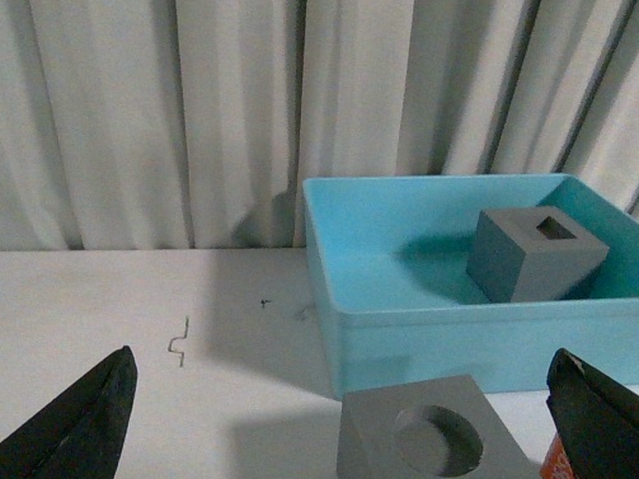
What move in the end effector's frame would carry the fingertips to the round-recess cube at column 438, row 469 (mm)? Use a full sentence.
The TCP reaches the round-recess cube at column 438, row 469 after a tool-frame translation of 80 millimeters right, 187 millimeters down and 111 millimeters forward.
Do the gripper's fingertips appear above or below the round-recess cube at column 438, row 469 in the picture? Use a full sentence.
In the picture, the gripper's fingertips are above the round-recess cube at column 438, row 469.
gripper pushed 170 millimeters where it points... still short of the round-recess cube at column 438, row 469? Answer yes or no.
no
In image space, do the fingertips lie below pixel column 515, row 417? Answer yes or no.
No.
